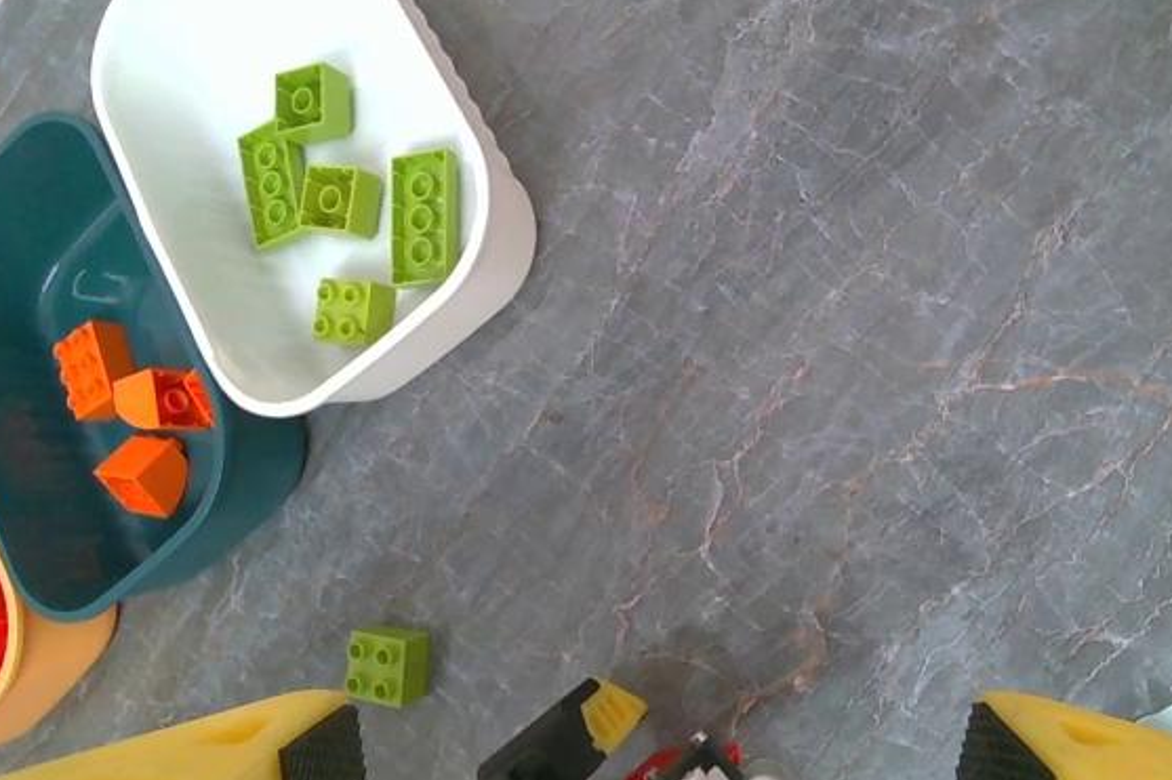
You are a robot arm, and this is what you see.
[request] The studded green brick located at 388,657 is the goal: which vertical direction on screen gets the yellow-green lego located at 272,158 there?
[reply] Down.
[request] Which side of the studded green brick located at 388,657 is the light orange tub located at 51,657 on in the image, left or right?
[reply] Left.
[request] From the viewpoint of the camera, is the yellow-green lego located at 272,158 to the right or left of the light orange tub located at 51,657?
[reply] Right.
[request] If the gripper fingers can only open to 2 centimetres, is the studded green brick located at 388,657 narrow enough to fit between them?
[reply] No.
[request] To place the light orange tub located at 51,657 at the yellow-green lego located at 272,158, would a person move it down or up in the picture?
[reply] Up.
